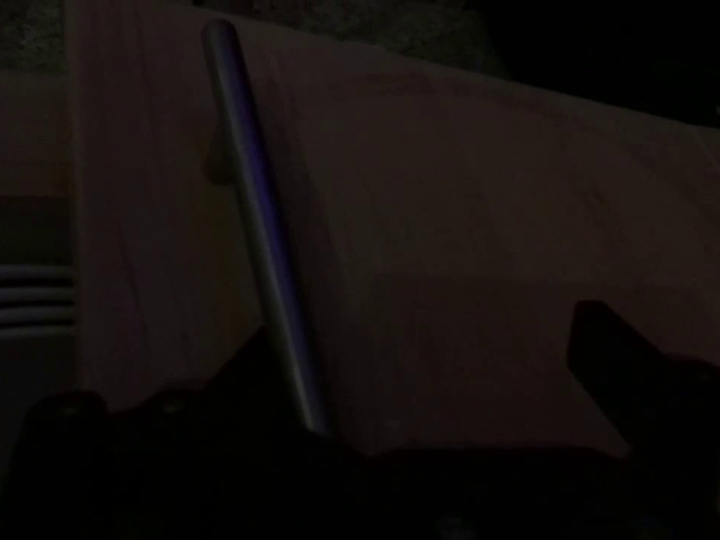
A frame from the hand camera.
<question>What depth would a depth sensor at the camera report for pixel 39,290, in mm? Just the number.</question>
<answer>203</answer>
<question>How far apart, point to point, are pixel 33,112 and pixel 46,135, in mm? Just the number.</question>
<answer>11</answer>
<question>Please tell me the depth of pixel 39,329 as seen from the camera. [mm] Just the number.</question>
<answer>198</answer>
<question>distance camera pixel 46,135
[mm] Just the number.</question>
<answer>208</answer>
